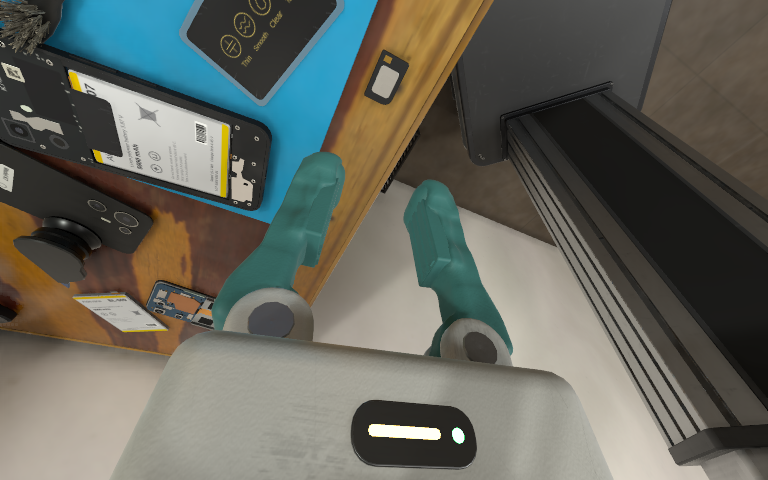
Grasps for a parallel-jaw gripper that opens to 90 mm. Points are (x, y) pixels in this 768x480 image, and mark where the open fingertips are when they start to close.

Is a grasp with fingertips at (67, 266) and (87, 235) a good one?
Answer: No

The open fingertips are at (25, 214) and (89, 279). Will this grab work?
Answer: Yes

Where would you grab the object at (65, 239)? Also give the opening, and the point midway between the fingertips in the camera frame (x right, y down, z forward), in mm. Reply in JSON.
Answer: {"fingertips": [[19, 231], [110, 244]], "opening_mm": 68, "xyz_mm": [-280, -2, 262]}

